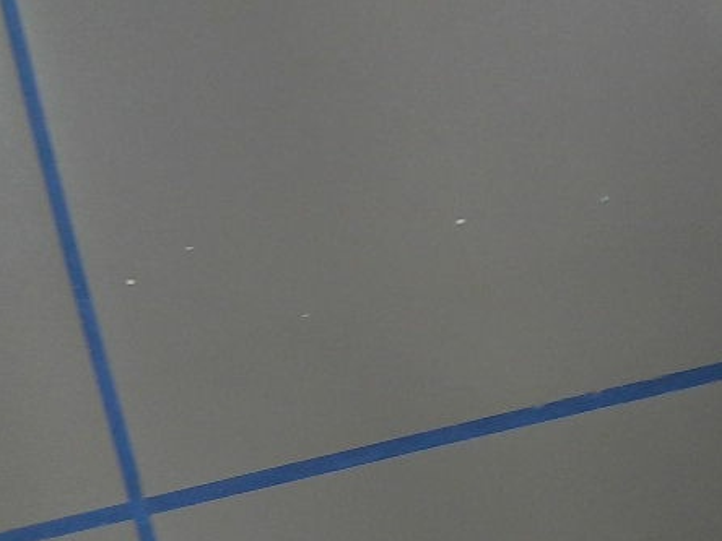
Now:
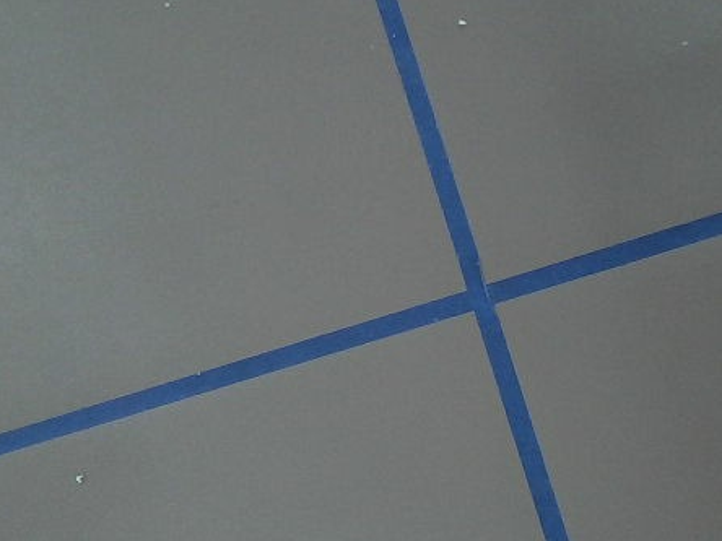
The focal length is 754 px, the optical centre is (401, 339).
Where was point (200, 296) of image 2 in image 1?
out of view
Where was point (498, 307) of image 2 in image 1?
[152, 517]
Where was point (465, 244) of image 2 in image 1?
[128, 464]
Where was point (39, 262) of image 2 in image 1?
out of view
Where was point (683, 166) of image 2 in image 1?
[301, 414]
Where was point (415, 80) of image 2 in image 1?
[95, 324]
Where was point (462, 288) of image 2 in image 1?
[124, 499]
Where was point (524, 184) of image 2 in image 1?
[176, 418]
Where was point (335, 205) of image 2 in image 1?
[27, 423]
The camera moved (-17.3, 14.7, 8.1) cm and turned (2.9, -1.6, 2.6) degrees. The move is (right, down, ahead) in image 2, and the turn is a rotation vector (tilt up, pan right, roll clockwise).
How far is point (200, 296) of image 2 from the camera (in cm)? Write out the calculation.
Match in image 1: out of view, so can't triangulate
Depth by eye ≈ 36.9 cm
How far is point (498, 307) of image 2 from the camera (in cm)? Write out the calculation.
Match in image 1: (152, 517)
Lens distortion: small
Without the rotation = (152, 517) rotated by (-2.9, 1.6, -2.6) degrees = (181, 567)
Disparity in x = 181 - 498 = -317 px
Pixels from centre = 181 - 401 = -220 px
Depth = (focal length * move right - pixels from centre * move ahead) / disparity = (754 * (-17.3) - (-220) * 8.1) / (-317) = (-13044.2 - (-1782)) / (-317) = -11262.2 / (-317) = 35.5 cm
